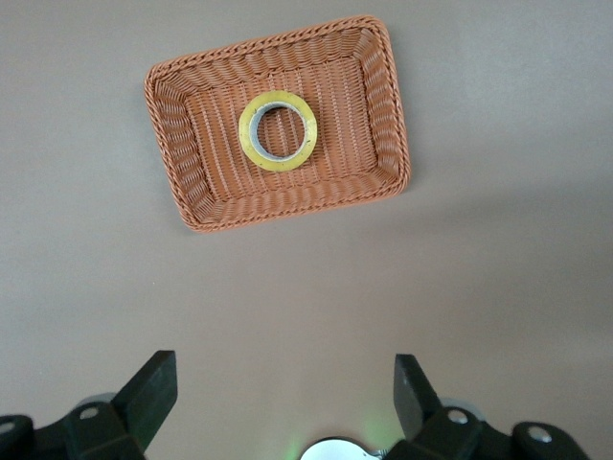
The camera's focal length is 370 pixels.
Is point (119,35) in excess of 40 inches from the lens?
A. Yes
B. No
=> B
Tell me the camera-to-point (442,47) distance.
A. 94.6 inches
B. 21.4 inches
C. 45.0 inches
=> B
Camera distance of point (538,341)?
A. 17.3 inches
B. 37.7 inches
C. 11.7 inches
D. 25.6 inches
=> D
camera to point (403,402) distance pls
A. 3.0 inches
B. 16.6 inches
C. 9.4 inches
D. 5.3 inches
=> D
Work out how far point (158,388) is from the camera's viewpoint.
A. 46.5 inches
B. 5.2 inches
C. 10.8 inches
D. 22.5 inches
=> B
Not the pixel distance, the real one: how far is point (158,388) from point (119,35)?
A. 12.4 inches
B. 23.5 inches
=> B
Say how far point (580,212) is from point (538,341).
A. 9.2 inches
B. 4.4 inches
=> A
